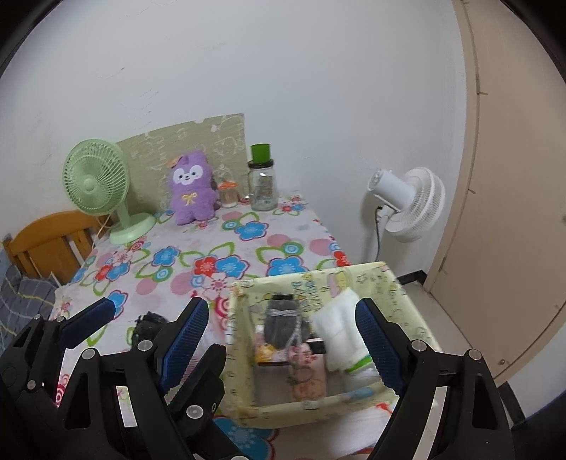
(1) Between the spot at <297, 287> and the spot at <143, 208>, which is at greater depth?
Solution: spot at <143, 208>
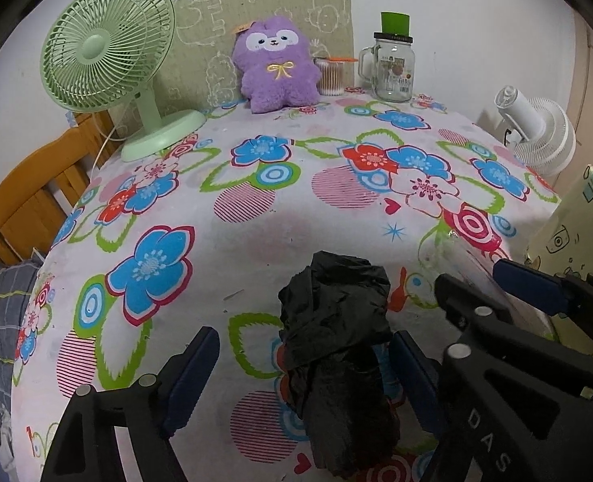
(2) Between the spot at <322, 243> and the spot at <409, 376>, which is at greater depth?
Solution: spot at <322, 243>
